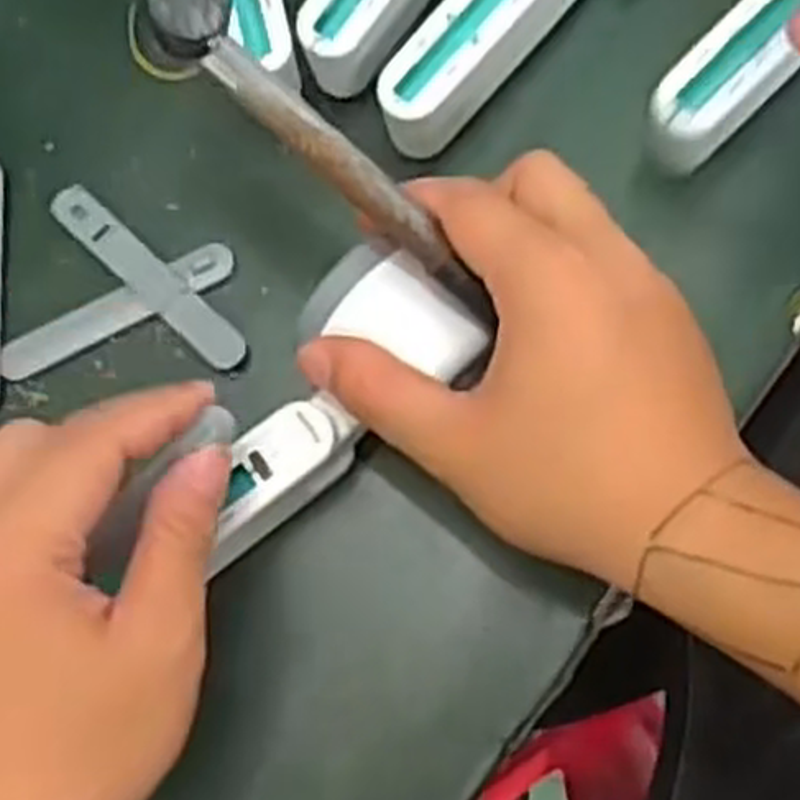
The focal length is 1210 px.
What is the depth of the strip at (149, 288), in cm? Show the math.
Edge pixels: (59, 192), (240, 364)
Real size ~ 9.4 cm
Apparent size = sqrt((240 - 59)**2 + (364 - 192)**2) = 250 px
Distance from the camera = focal length * real size / apparent size = 1210 * 9.4 / 250 = 45.5 cm
